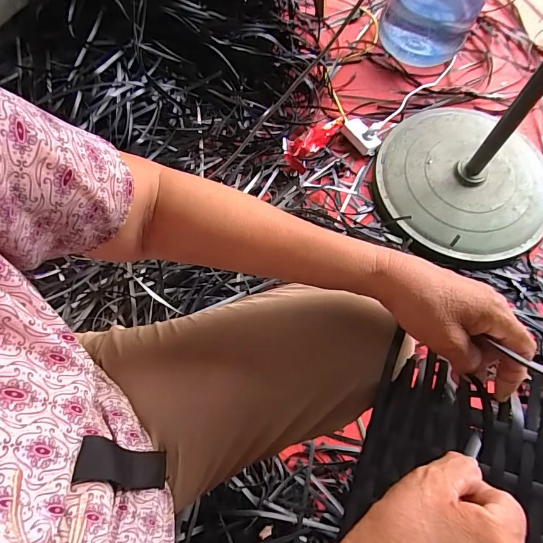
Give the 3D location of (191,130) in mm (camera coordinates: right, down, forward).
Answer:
(-206, -361, 942)

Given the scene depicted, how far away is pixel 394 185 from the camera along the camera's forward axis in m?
0.910

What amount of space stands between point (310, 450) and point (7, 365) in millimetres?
655

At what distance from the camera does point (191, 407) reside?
349 mm

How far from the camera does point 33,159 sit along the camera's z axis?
0.677 ft

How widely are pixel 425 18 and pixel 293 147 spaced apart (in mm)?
578

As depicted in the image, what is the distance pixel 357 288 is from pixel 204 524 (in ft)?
1.969

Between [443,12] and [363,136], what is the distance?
43.8cm

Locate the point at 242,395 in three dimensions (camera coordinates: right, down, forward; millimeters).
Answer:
(-28, 117, 347)

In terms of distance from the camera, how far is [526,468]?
0.282 metres

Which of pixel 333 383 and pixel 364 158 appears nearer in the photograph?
pixel 333 383

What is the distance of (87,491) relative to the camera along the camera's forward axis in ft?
0.831

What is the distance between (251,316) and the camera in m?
0.376

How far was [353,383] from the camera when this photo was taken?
0.348m

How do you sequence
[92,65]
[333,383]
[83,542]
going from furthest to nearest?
[92,65] → [333,383] → [83,542]

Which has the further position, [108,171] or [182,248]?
[182,248]

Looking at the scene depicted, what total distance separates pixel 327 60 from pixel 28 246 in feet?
3.472

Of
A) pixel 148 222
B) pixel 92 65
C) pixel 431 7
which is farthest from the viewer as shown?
pixel 431 7

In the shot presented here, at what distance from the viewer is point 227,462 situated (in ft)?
1.223

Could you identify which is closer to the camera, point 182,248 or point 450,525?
point 450,525

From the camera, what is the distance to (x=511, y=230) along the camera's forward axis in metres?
0.867

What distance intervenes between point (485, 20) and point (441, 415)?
1.350 meters

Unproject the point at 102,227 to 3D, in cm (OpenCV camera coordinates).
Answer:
(-12.6, -3.3, 27.5)
